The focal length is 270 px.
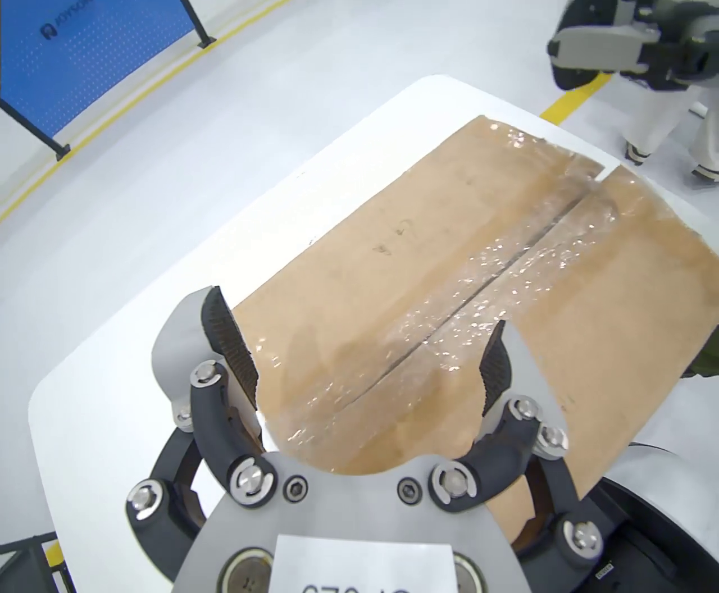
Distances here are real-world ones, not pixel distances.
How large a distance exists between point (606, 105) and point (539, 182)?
1.635 metres

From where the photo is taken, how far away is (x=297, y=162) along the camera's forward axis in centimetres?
138.6

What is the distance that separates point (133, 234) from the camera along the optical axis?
1426 mm

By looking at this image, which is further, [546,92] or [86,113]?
[86,113]

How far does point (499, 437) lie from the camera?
7.1 centimetres

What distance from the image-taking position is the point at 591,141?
1092 millimetres

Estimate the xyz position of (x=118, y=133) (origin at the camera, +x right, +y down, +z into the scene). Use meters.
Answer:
(-1.683, -1.224, 1.828)

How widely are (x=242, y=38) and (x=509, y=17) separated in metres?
1.908

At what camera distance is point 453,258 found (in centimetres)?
20.2

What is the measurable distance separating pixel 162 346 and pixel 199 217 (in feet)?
5.120

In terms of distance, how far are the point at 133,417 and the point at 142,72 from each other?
281.0 cm

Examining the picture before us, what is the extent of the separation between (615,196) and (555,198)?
4.4 cm

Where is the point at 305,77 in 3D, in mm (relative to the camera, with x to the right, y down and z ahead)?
(-272, -1411, 1631)

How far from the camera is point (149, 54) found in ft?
6.064

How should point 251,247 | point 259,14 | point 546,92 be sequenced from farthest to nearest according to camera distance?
point 259,14 → point 546,92 → point 251,247

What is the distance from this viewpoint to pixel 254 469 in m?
0.061

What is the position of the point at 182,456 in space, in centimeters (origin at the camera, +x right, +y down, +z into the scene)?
(-5.0, 4.7, 7.8)

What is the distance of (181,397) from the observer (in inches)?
3.18

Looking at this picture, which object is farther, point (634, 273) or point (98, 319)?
point (98, 319)

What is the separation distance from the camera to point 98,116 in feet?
6.328

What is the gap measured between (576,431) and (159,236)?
1728 millimetres

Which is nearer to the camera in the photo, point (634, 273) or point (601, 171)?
point (634, 273)

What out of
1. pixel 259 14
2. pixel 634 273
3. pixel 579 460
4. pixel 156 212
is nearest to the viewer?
pixel 579 460
